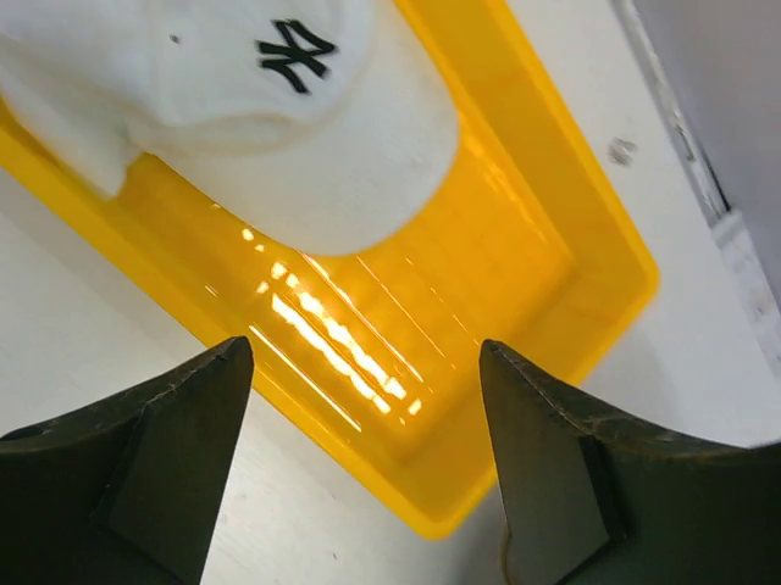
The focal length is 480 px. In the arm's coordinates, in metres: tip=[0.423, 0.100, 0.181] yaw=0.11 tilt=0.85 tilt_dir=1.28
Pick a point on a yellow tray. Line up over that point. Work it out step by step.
Yellow tray: at (524, 293)
Going straight down, the gripper lands at: (267, 294)
Error right in the picture ~ 0.194 m
Error up in the picture ~ -0.007 m
Picture right, in the arm's axes = (cos(yaw), sin(yaw)) = (cos(0.11), sin(0.11)) = (0.994, 0.110)
Picture up, in the arm's axes = (-sin(yaw), cos(yaw)) = (-0.110, 0.994)
Move = error right * picture right + error up * picture up = 0.194 * (0.994, 0.110) + (-0.007) * (-0.110, 0.994) = (0.194, 0.014) m
Goal = tip + move = (0.423, 0.100) + (0.194, 0.014) = (0.617, 0.114) m
Length of the move = sqrt(0.194**2 + 0.014**2) = 0.195 m
Lined up already (within 0.02 m)? 0.195 >= 0.02, so no
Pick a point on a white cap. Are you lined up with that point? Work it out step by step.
White cap: at (244, 111)
Going straight down, the gripper lands at: (267, 294)
Error right in the picture ~ -0.019 m
Error up in the picture ~ 0.095 m
Picture right, in the arm's axes = (cos(yaw), sin(yaw)) = (cos(0.11), sin(0.11)) = (0.994, 0.110)
Picture up, in the arm's axes = (-sin(yaw), cos(yaw)) = (-0.110, 0.994)
Move = error right * picture right + error up * picture up = -0.019 * (0.994, 0.110) + 0.095 * (-0.110, 0.994) = (-0.029, 0.092) m
Goal = tip + move = (0.423, 0.100) + (-0.029, 0.092) = (0.394, 0.192) m
Length of the move = sqrt((-0.029)**2 + 0.092**2) = 0.096 m
Lined up (within 0.02 m)? 0.096 >= 0.02, so no
